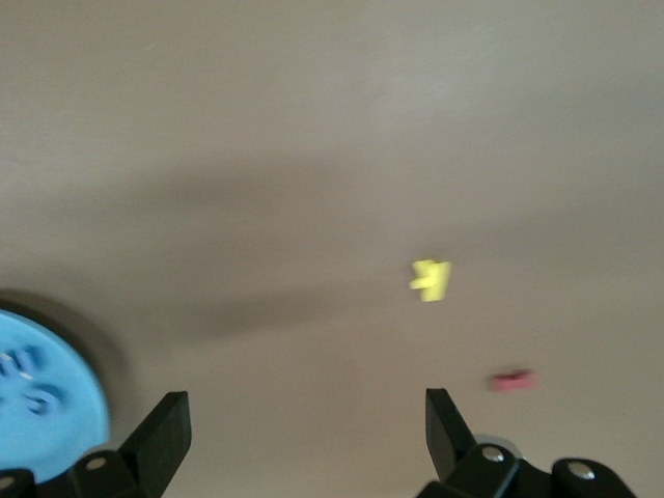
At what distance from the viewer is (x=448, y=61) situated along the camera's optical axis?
287 mm

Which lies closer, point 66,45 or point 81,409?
point 66,45

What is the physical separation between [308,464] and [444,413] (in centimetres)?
30.2

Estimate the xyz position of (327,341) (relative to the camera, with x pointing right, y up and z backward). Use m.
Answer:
(-0.006, -0.078, -0.344)

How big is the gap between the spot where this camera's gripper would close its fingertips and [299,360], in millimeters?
188

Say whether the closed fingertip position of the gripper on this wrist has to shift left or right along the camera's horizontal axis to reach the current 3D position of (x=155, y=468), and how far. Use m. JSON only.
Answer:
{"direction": "left", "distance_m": 0.043}

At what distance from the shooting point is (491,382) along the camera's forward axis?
0.37 metres

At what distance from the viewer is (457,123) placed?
30.0 cm

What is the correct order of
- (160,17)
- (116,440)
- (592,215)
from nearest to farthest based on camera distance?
(160,17) → (592,215) → (116,440)

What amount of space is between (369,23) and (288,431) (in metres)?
0.34

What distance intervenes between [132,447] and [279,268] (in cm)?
21.4

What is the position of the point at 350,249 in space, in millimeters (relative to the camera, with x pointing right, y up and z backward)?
(13, 1, -322)

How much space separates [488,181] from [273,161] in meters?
0.17

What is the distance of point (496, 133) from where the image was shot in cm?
30.3

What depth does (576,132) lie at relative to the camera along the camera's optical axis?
306 mm

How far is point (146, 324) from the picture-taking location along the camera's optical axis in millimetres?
329

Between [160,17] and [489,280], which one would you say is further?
[489,280]

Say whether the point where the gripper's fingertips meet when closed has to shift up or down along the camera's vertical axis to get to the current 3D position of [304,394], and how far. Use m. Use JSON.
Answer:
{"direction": "down", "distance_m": 0.069}

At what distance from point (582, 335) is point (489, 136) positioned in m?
0.20

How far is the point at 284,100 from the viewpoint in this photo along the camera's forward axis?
28.7 cm

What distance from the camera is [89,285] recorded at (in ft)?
1.04

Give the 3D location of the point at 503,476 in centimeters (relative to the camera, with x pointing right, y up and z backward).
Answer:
(4.0, -5.4, -9.5)

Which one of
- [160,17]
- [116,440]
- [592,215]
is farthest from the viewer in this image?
[116,440]

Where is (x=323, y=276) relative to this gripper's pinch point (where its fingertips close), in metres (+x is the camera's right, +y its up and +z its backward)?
(0.002, 0.039, -0.163)

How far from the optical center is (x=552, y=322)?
0.35 m

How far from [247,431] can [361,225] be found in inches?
8.50
